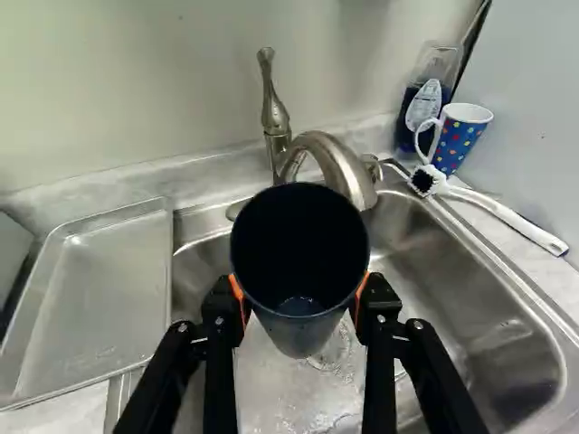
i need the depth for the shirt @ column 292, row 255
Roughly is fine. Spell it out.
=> Not in view
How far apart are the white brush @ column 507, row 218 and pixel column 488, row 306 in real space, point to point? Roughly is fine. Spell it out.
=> Seventeen centimetres
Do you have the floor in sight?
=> No
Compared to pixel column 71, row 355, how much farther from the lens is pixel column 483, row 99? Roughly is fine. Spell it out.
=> Fourteen centimetres
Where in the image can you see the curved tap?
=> column 339, row 166
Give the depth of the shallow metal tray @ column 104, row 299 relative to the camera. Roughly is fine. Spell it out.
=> Thirty-four centimetres
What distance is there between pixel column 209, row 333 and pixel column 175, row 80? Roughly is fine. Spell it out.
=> Forty-one centimetres
